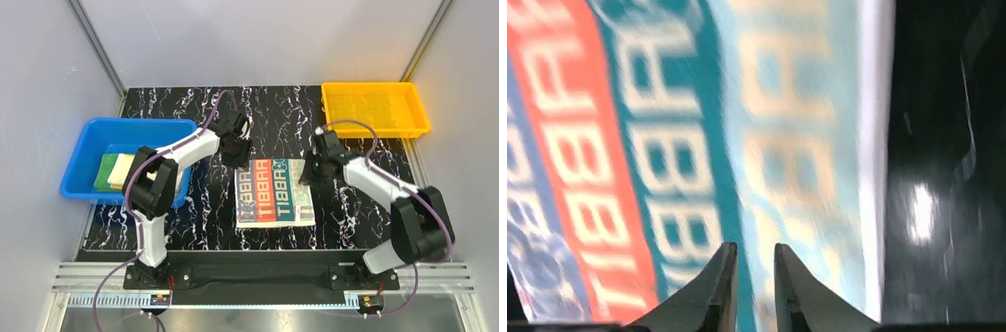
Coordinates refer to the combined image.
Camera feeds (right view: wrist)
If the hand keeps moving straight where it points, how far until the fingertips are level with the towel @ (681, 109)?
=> 7.6 centimeters or so.
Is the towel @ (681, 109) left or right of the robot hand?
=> That's left.
